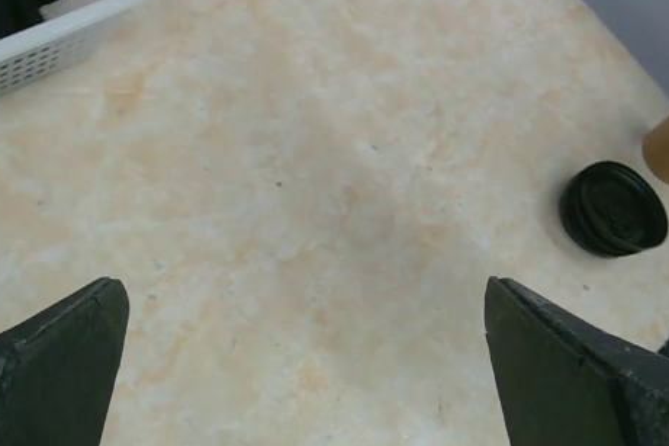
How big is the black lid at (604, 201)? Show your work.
Physical size ≈ 8.8 cm
Endpoints: (585, 169), (635, 252)
Size in the image = sqrt((635 - 585)^2 + (252 - 169)^2) = 97 px
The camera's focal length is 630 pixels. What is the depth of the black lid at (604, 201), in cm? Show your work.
Distance = focal length * physical size / size in the image = 630 * 8.8 / 97 = 57.2 cm
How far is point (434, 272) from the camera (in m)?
0.54
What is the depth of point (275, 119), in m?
0.56
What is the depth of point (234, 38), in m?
0.58
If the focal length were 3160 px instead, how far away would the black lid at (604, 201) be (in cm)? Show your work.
Distance = focal length * physical size / size in the image = 3160 * 8.8 / 97 = 286.7 cm
